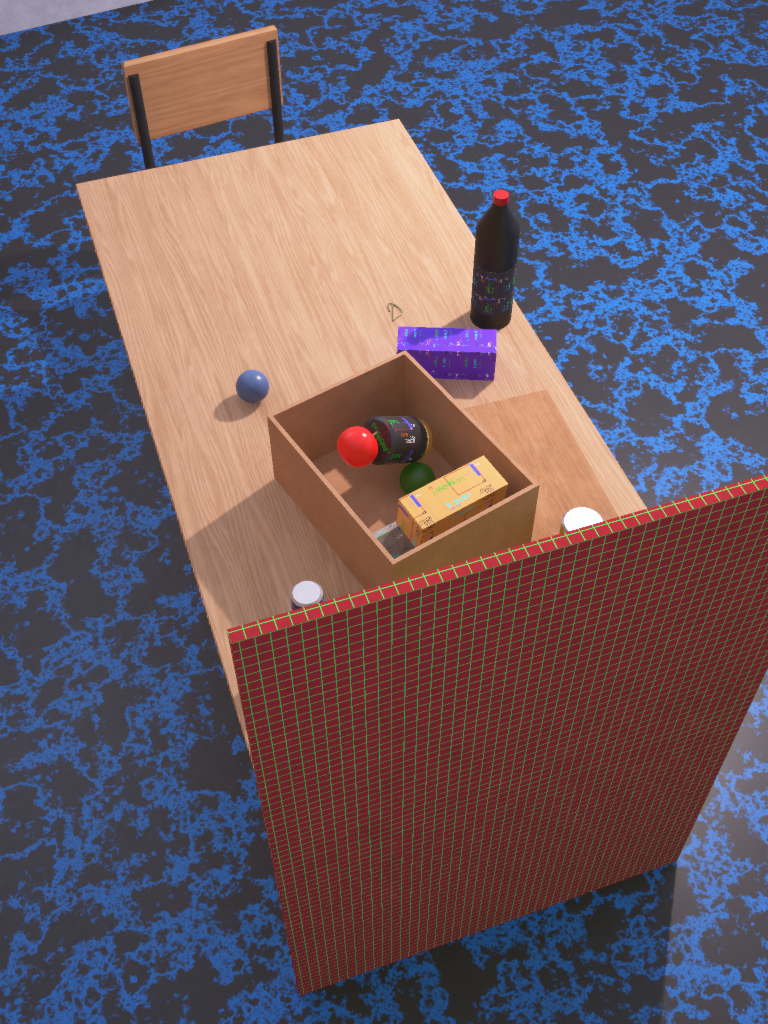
From the camera, how far is the ball at 415,476? (Unit: feet) Number only.
7.0
Range to the jar at 399,439? (Unit: feet) Number only.
6.8
Report the depth value at the box at 451,351. (Unit: feet) Number only.
7.6
How far back from the lens is the bottle at 495,265? (Unit: feet) Number only.
7.7
How far back from the lens is the point at 334,527? (Unit: feet) Number only.
6.7
Okay, the point at 415,5 versus the point at 467,332: which one's closer to the camera?
point at 467,332
How far is the jar at 399,439 from the point at 709,741? (Unit: feet) Number only.
2.5
